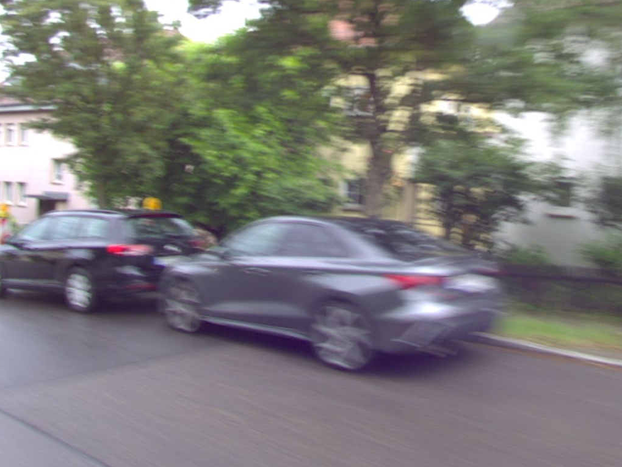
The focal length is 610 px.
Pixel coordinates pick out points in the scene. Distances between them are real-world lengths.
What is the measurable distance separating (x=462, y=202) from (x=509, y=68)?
607 cm

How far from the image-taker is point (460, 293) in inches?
214

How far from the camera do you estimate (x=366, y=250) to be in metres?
5.62

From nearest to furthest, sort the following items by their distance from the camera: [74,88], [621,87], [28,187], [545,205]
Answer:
[621,87] → [74,88] → [545,205] → [28,187]

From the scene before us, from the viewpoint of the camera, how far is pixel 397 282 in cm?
521

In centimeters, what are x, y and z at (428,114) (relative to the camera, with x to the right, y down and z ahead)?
(233, -229, 1186)

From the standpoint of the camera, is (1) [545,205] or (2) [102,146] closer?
(2) [102,146]

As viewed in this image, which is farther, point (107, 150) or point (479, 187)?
point (107, 150)

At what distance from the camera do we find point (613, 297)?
1032cm

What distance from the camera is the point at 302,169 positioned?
712 inches

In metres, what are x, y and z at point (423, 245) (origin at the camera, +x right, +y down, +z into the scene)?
(1.04, 0.10, 5.53)

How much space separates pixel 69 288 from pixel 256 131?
8567mm

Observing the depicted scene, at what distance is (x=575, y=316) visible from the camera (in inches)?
404

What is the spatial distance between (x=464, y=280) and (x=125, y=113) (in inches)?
470

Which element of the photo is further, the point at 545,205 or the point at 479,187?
the point at 545,205

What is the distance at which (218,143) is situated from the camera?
53.3 feet

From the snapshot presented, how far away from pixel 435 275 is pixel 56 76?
37.7ft

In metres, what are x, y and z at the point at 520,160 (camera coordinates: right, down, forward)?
(4.86, -1.63, 13.71)

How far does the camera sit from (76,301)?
356 inches

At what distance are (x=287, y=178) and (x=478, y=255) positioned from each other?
1116 cm

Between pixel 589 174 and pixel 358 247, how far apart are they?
479 inches

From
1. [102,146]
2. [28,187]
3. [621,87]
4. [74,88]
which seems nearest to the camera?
[621,87]

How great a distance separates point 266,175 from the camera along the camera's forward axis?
16.5 meters
